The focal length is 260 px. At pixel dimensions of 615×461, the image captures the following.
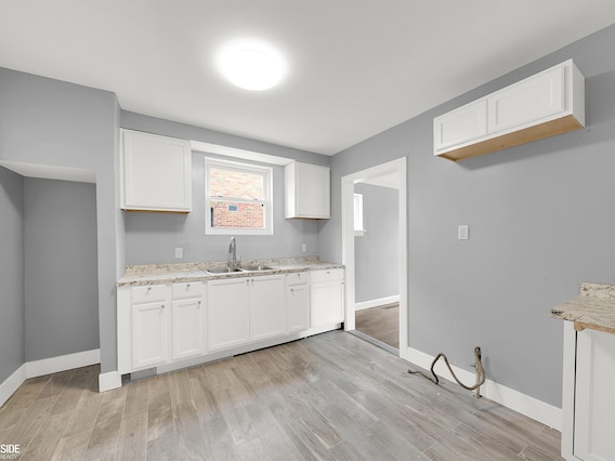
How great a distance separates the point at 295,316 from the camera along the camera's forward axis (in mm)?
3177

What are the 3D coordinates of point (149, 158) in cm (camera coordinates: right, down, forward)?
(-160, -73, 256)

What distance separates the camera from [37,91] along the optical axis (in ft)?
6.46

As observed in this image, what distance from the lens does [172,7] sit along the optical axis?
1382mm

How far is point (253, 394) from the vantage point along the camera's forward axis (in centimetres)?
213

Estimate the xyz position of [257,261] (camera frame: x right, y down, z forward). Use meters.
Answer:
(-0.71, 0.43, 3.56)

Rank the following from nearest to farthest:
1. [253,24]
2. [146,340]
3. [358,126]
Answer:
[253,24] → [146,340] → [358,126]

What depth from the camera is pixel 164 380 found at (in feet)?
7.65

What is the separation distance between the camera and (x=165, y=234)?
2.93 m

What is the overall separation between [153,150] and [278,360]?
8.33ft

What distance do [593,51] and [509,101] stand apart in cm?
51

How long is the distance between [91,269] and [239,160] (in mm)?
2084

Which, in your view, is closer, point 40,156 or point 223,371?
point 40,156

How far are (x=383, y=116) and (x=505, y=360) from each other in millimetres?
2432

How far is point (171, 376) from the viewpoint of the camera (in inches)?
94.8

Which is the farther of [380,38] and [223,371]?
[223,371]

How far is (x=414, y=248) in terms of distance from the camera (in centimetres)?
272

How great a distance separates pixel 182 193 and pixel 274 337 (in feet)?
6.36

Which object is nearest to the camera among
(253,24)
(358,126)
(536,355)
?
(253,24)

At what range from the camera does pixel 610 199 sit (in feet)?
5.23

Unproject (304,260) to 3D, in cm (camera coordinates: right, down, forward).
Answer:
(-5, 46, 400)

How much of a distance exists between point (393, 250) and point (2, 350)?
5.20 metres

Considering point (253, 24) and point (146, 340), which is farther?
point (146, 340)
